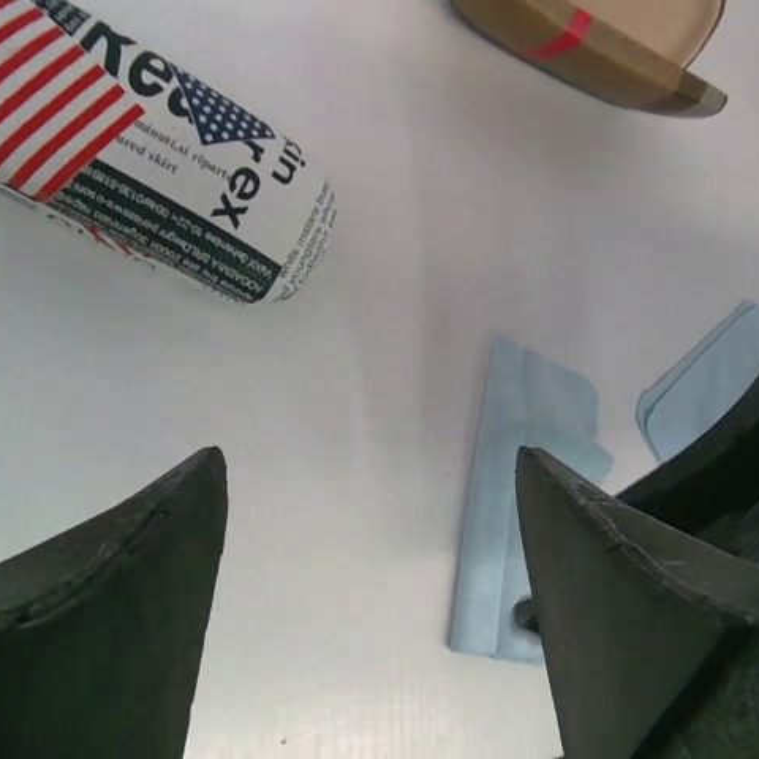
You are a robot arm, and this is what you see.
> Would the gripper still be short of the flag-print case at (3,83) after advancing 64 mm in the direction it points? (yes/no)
Yes.
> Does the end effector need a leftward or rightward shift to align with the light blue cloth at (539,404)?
Right.
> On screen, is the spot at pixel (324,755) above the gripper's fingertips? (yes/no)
No.
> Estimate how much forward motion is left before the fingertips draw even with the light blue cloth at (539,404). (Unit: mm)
Around 112 mm forward.
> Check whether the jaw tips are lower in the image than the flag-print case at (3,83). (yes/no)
Yes.
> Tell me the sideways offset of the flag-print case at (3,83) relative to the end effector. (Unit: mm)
That's 108 mm to the left.
